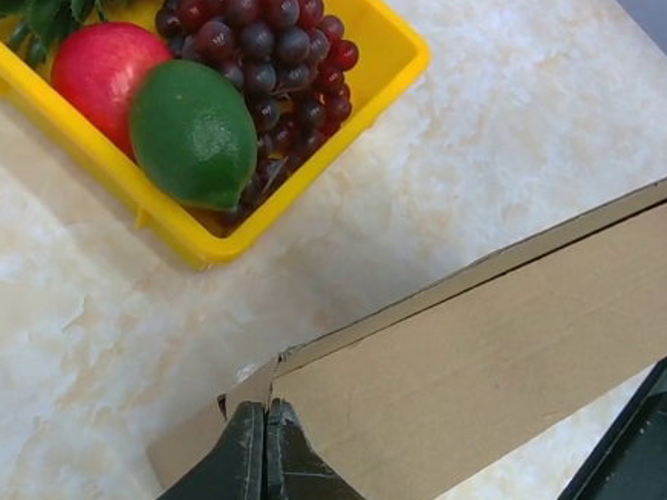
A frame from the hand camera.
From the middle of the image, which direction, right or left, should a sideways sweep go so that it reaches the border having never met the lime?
right
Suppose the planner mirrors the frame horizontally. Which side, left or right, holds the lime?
right
